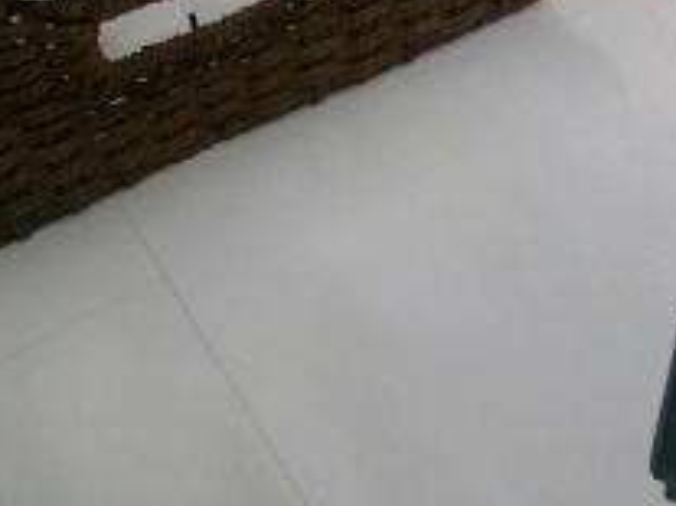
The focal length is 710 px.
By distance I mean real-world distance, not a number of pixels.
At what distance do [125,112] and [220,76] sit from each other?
0.044 m

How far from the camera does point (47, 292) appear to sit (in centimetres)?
28.6

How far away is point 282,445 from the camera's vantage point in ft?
0.789

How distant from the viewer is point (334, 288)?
28.1cm

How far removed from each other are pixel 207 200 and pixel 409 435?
0.139 metres

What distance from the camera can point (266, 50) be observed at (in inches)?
12.50

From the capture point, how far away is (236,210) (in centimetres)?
31.0

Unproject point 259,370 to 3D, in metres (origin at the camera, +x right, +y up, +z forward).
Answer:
(-0.029, -0.044, 0.260)

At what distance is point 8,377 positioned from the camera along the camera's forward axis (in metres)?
0.261

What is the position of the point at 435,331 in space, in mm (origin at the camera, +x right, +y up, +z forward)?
(35, -29, 267)

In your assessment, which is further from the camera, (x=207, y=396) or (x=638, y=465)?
(x=207, y=396)

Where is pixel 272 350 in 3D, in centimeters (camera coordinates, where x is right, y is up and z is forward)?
(-2.5, -3.7, 26.4)

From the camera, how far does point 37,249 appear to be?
0.301 m

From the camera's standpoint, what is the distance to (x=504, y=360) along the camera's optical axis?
0.259m

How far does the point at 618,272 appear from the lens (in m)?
0.281

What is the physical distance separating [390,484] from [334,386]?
0.040m

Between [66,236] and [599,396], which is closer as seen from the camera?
[599,396]

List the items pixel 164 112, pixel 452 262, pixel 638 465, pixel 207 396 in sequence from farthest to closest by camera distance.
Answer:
pixel 164 112
pixel 452 262
pixel 207 396
pixel 638 465

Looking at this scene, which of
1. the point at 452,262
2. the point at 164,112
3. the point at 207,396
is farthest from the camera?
the point at 164,112

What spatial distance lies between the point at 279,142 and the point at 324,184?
3.6 cm

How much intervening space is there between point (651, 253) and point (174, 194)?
0.640ft

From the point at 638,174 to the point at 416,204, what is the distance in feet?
0.296
